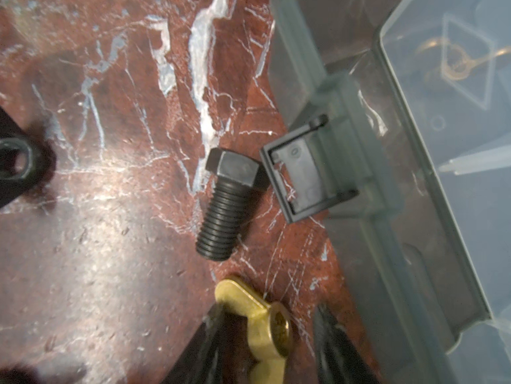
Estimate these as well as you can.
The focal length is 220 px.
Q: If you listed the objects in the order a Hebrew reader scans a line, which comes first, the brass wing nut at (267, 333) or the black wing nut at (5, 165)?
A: the brass wing nut
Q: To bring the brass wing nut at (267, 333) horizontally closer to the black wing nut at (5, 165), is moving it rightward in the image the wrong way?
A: yes
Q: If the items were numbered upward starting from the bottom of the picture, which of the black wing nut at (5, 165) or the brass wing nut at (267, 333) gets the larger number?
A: the black wing nut
